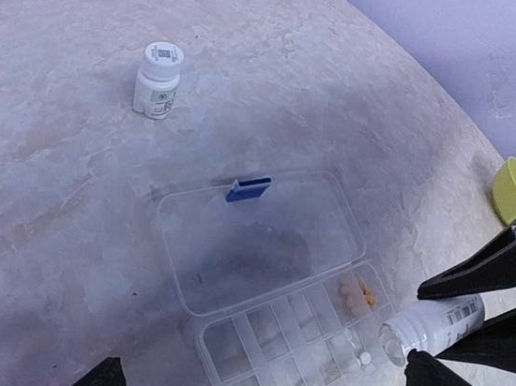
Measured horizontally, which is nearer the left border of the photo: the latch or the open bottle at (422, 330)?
The latch
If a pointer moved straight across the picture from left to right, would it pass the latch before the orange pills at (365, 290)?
Yes
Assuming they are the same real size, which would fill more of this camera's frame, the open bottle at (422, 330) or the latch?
The open bottle
